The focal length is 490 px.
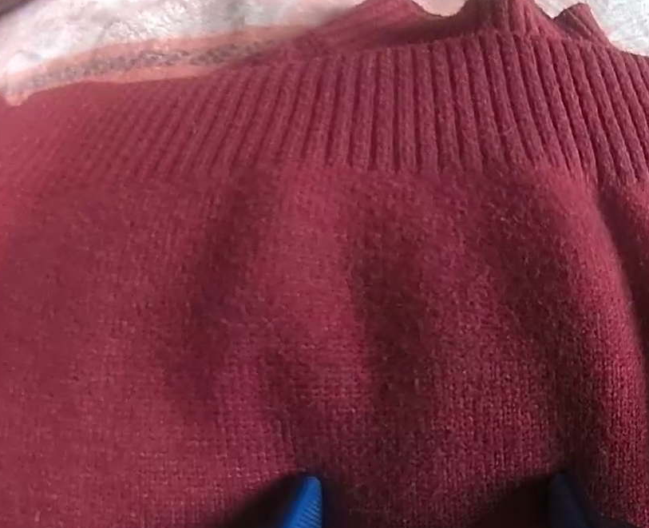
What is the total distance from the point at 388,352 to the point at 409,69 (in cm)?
10.5

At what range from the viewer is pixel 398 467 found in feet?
0.316

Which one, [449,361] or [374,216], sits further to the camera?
[374,216]

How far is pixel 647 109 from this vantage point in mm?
140

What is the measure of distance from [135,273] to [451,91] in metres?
0.113

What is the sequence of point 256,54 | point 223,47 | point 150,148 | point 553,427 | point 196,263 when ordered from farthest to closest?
point 223,47 > point 256,54 > point 150,148 > point 196,263 > point 553,427

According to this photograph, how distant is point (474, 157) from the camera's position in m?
0.137

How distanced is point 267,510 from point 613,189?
0.425 feet

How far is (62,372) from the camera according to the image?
11.6 cm

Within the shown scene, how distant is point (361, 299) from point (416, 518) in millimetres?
52

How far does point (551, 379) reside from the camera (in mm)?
99

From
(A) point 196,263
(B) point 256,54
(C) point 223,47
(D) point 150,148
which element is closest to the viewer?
(A) point 196,263

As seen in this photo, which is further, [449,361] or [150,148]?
[150,148]

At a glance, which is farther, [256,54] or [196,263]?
[256,54]

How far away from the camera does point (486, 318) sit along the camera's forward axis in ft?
0.360

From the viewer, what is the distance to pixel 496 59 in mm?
160

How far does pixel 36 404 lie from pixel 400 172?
4.71 inches

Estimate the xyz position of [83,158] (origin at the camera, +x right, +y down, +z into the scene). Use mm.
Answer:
(-88, -41, 159)

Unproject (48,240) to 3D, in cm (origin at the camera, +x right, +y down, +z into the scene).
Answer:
(-8.9, -1.1, 13.9)

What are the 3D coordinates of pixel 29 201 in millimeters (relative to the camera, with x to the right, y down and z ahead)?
(-106, -26, 150)

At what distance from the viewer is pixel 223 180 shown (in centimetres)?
14.3

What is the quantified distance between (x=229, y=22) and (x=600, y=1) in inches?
8.53

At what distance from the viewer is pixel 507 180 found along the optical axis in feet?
0.429
